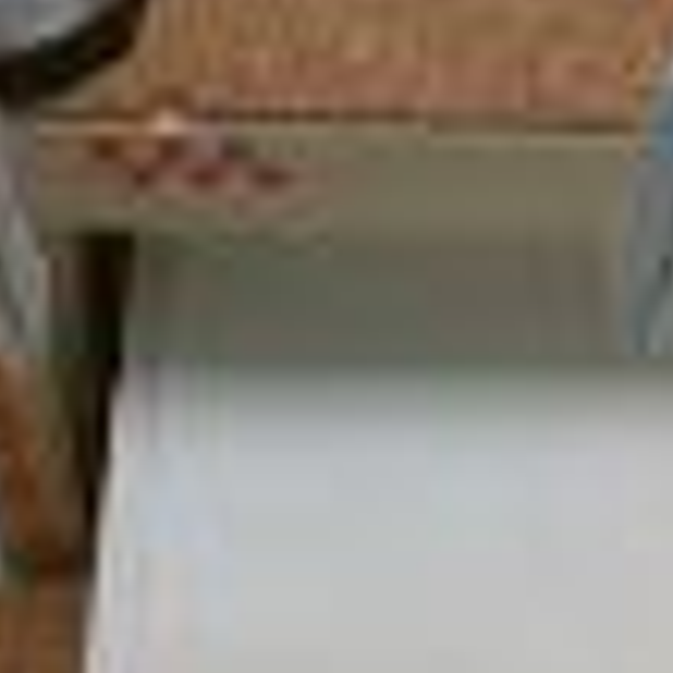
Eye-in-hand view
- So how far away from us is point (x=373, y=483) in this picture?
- 0.378 meters
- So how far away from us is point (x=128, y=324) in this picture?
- 0.406 meters
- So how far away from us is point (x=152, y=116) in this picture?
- 0.311 meters
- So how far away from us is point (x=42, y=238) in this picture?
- 0.364 meters
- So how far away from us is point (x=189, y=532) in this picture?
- 0.368 meters
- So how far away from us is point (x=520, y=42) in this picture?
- 0.326 meters
